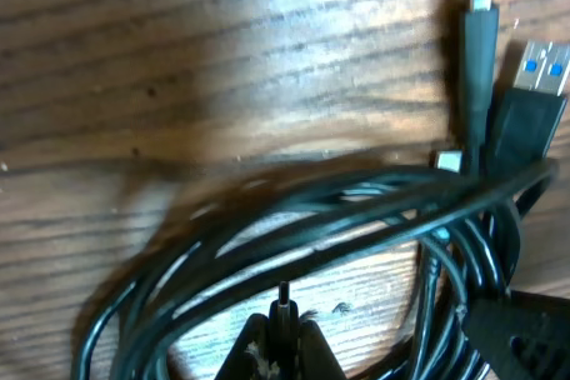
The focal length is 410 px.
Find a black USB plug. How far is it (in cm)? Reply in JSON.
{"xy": [528, 118], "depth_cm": 11.4}
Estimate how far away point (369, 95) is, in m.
0.109
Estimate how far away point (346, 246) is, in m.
0.112
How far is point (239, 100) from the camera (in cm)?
10.1
